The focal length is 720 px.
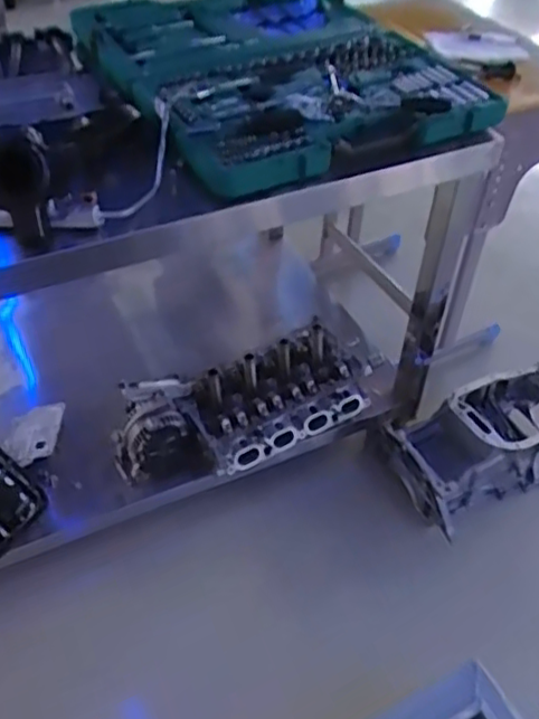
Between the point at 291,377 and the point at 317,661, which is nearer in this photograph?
the point at 291,377

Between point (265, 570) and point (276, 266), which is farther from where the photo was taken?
point (276, 266)

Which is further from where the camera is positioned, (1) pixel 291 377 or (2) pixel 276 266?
(2) pixel 276 266

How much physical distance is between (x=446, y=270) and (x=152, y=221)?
2.298 ft

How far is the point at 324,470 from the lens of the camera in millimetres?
1669

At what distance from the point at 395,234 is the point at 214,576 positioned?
3.550 feet

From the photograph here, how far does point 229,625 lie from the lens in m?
1.738

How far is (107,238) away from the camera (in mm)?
997

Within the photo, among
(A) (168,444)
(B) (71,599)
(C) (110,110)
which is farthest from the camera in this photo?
(B) (71,599)

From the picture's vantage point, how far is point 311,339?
1.609 m

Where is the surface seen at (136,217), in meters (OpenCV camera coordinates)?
(-0.195, -0.209, 1.041)

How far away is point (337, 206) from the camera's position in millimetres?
1933

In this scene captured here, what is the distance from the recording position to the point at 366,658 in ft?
5.808

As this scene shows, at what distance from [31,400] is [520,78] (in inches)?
49.64

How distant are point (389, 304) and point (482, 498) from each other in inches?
26.19

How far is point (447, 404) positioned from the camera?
5.178 ft

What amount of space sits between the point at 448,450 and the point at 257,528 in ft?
1.581

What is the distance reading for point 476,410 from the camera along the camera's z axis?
1588 mm

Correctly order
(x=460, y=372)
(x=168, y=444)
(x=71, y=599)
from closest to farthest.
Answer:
(x=168, y=444) → (x=71, y=599) → (x=460, y=372)

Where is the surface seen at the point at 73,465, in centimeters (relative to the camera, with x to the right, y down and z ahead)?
(-41.2, 22.3, 149.8)

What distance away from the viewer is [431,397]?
1869 millimetres

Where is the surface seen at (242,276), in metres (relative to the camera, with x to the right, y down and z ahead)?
(-0.072, -0.217, 1.874)

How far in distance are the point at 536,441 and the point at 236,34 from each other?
1035 millimetres
